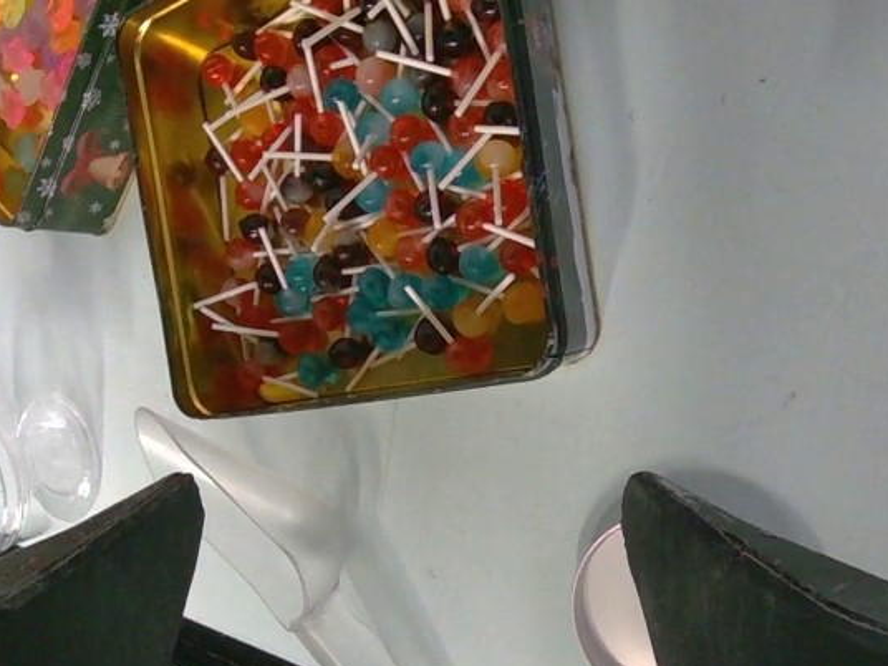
> What depth does the camera see the gold tin @ (179, 32) at? Round it.
The camera is 30 cm from the gold tin @ (179, 32).
> How much distance separates the camera from the translucent scoop? Round it.
Approximately 36 cm.
> What lateral offset separates the gold tin @ (179, 32) from the gripper's fingertips? Round it.
Roughly 10 cm to the left for the gold tin @ (179, 32).
> is the translucent scoop on the gripper's right side
Yes or no?
No.
